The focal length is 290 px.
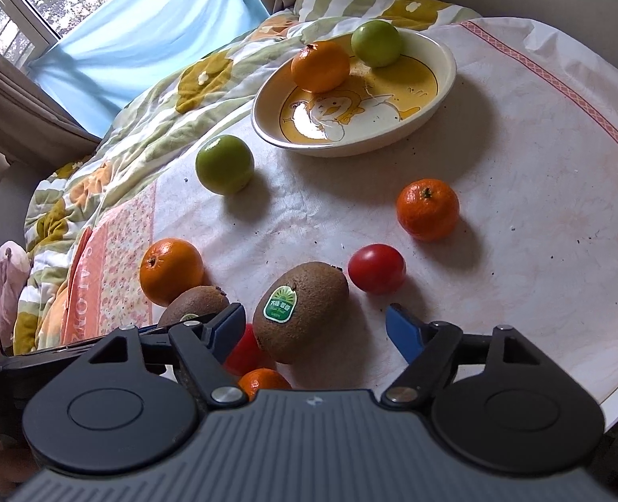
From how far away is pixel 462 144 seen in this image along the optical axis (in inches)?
7.87

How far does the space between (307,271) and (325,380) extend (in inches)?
2.71

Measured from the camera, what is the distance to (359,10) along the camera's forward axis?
0.74 meters

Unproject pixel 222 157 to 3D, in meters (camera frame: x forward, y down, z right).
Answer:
(0.244, -0.081, -0.076)

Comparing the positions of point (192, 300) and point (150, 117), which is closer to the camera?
point (192, 300)

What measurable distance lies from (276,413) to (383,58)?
30.8 centimetres

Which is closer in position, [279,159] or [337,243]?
[337,243]

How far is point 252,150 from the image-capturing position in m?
0.30

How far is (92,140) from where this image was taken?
3.974 feet

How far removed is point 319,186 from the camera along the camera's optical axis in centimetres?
23.8

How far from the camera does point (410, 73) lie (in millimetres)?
248

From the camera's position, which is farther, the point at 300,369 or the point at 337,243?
the point at 337,243

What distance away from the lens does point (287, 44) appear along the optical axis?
69.4 centimetres

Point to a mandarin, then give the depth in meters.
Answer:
(427, 209), 0.161 meters

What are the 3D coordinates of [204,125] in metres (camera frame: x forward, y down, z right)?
(0.733, -0.344, -0.290)

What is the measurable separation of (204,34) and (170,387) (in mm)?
1595

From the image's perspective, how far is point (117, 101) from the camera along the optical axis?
121.0 cm

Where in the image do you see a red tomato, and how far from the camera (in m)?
(245, 351), 0.178 m
